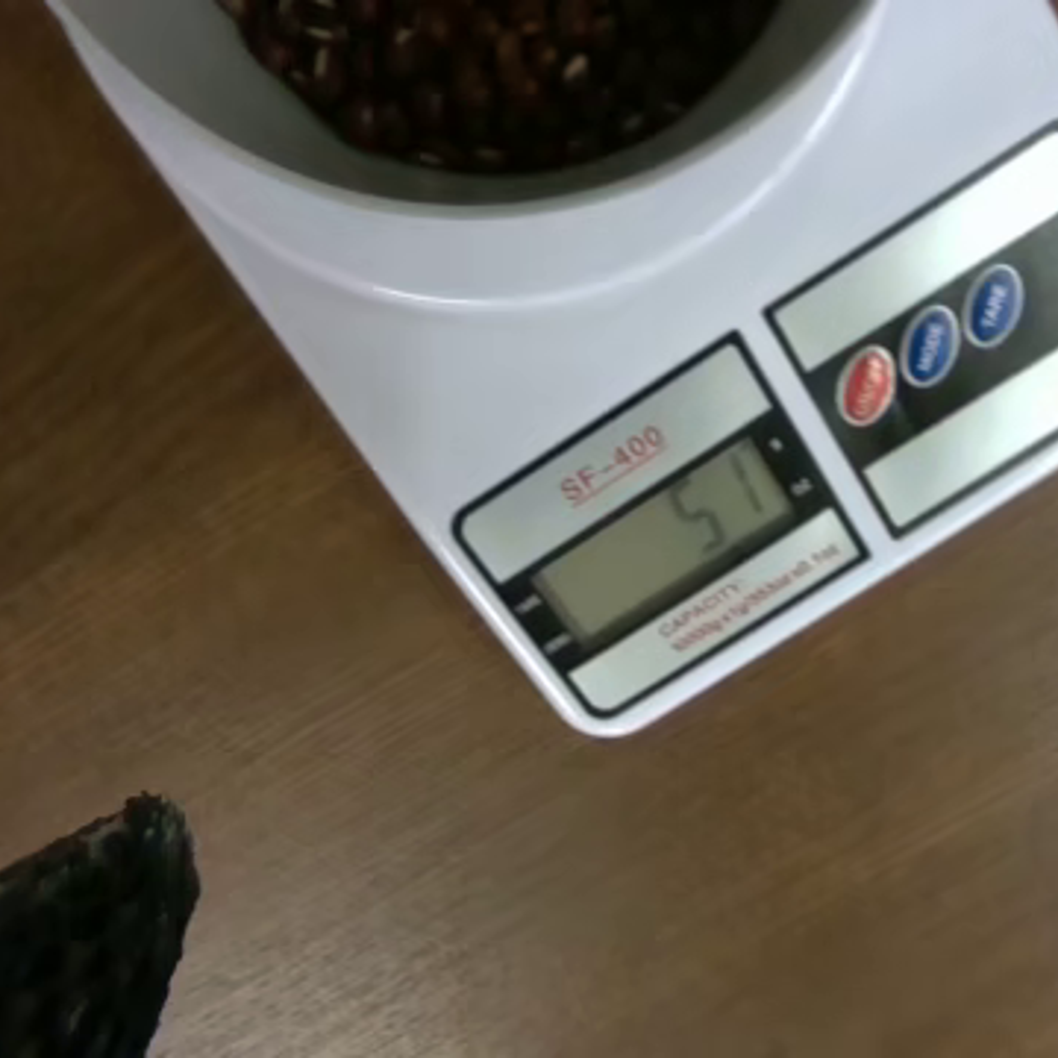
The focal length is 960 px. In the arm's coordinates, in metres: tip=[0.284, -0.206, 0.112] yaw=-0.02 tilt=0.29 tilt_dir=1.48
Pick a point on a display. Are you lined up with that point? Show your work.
Display: at (724, 501)
Going straight down, the gripper lands at: (642, 608)
Error right in the picture ~ 0.017 m
Error up in the picture ~ 0.023 m
Picture right, in the arm's axes = (cos(yaw), sin(yaw)) = (cos(-0.02), sin(-0.02)) = (1.000, -0.020)
Picture up, in the arm's axes = (-sin(yaw), cos(yaw)) = (0.020, 1.000)
Move = error right * picture right + error up * picture up = 0.017 * (1.000, -0.020) + 0.023 * (0.020, 1.000) = (0.017, 0.023) m
New position = tip + move = (0.284, -0.206) + (0.017, 0.023) = (0.301, -0.183) m
Distance to move = sqrt(0.017**2 + 0.023**2) = 0.029 m
Lined up (within 0.02 m)? 0.029 >= 0.02, so no
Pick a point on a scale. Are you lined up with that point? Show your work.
Scale: at (703, 362)
Going straight down, the gripper lands at: (642, 608)
Error right in the picture ~ 0.011 m
Error up in the picture ~ 0.050 m
Picture right, in the arm's axes = (cos(yaw), sin(yaw)) = (cos(-0.02), sin(-0.02)) = (1.000, -0.020)
Picture up, in the arm's axes = (-sin(yaw), cos(yaw)) = (0.020, 1.000)
Move = error right * picture right + error up * picture up = 0.011 * (1.000, -0.020) + 0.050 * (0.020, 1.000) = (0.012, 0.050) m
New position = tip + move = (0.284, -0.206) + (0.012, 0.050) = (0.296, -0.156) m
Distance to move = sqrt(0.012**2 + 0.050**2) = 0.051 m
Lined up (within 0.02 m)? 0.051 >= 0.02, so no
